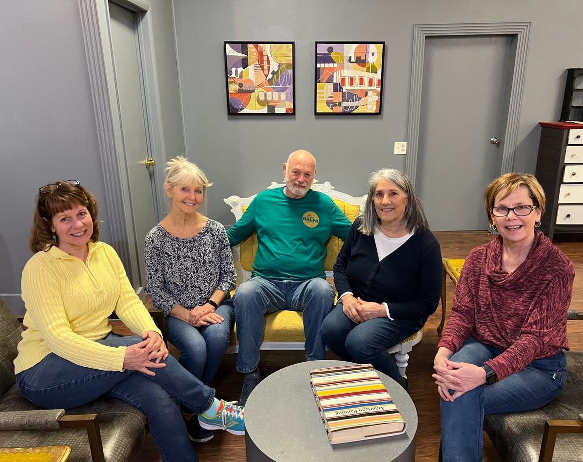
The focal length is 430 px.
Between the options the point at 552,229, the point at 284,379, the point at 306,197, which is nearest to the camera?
the point at 284,379

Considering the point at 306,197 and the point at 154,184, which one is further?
the point at 154,184

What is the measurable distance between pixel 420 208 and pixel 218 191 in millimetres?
2669

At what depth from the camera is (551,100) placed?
4.05m

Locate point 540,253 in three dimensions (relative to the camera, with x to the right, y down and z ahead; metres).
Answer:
(0.84, 0.08, 1.44)

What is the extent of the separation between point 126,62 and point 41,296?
6.78 ft

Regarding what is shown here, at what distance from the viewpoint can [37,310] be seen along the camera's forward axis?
1425 millimetres

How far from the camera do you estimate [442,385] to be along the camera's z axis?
1.42 m

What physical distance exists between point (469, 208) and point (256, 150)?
2.33 metres

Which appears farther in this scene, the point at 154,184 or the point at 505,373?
the point at 154,184

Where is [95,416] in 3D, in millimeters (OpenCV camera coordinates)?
(-538, 511, 1180)

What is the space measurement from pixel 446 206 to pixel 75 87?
11.7 feet

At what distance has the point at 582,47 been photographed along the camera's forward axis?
3.91 metres

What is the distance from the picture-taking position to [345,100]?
397 centimetres

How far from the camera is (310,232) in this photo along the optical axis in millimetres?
2236

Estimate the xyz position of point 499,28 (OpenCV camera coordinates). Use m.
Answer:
(1.86, -1.82, 3.85)

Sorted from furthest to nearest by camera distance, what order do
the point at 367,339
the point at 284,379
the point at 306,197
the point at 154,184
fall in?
1. the point at 154,184
2. the point at 306,197
3. the point at 367,339
4. the point at 284,379

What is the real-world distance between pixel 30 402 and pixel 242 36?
10.9ft

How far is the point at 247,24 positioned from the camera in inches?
149

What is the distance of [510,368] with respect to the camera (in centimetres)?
139

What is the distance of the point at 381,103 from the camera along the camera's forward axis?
3994 mm

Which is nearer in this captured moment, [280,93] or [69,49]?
[69,49]

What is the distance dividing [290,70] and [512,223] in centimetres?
290
